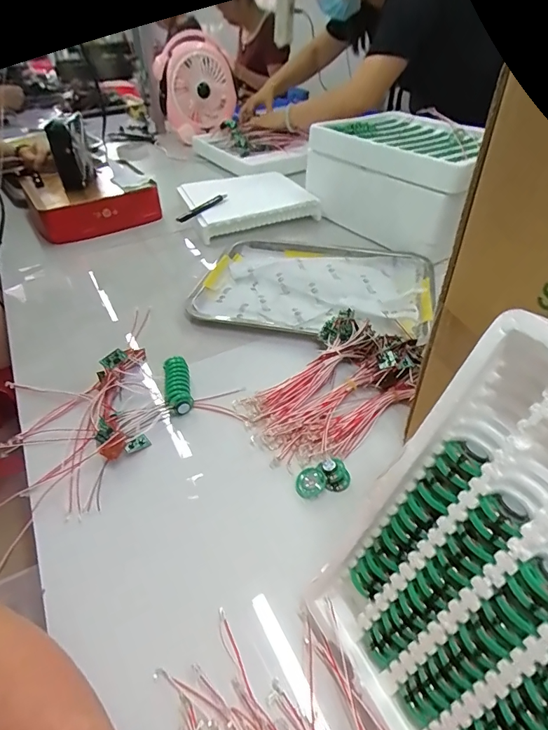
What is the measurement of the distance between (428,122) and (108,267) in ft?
2.311

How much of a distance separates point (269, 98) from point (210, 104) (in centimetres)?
19.3

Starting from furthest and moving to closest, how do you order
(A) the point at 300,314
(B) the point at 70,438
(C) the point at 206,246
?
(C) the point at 206,246, (A) the point at 300,314, (B) the point at 70,438

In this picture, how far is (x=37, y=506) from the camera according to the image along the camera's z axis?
38.2 cm

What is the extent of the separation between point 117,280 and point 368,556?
82.7 cm

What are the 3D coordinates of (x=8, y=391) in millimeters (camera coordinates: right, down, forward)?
(-667, 68, 1041)

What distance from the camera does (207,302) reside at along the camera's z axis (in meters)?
0.622

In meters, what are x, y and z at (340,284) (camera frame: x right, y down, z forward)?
(0.101, -0.121, 0.626)

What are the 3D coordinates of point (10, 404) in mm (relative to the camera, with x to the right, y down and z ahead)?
(-691, 104, 1090)

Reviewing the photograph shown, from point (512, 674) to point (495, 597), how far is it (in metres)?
0.035

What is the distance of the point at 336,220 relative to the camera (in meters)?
0.820

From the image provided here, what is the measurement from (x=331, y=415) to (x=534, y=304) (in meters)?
0.242

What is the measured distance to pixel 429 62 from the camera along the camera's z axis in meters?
0.951

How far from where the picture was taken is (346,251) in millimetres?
719

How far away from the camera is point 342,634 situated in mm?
280

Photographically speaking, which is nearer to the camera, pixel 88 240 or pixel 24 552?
pixel 24 552

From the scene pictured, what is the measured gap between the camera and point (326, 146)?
751 mm

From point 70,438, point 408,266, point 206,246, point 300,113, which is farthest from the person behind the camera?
point 300,113

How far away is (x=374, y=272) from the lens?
65.7cm

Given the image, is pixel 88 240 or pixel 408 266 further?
pixel 88 240

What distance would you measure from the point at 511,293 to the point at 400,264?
44.7 centimetres

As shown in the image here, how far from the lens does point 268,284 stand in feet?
2.136
